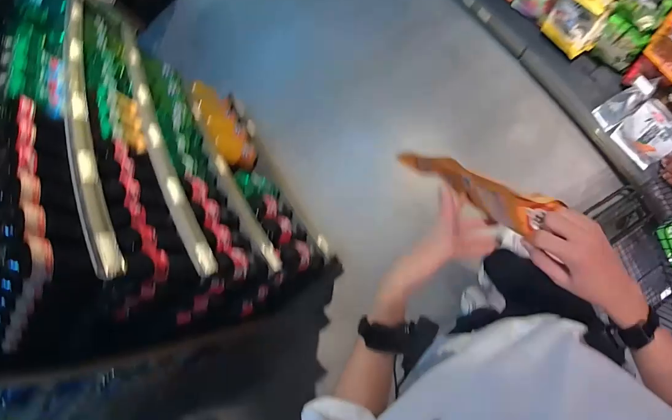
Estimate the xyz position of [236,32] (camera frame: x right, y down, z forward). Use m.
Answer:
(-0.557, -0.867, 1.730)

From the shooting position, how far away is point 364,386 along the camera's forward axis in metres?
0.418

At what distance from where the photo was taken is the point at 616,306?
33.2 centimetres

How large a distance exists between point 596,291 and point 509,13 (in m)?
1.490

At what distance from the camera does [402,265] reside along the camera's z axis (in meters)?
0.421

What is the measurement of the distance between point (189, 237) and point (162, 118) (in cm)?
52.3

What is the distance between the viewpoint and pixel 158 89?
4.040 ft

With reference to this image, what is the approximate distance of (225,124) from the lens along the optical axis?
60.56 inches

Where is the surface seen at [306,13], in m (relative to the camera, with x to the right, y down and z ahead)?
(-0.188, -0.944, 1.673)

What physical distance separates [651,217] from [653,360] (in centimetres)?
122.1

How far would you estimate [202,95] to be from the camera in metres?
1.567

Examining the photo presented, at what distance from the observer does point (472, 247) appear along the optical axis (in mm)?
504

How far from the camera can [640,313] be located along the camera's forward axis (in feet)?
1.053

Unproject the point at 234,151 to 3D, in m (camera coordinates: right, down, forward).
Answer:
(-0.415, -0.221, 1.460)

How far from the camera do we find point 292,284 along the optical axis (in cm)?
147.1
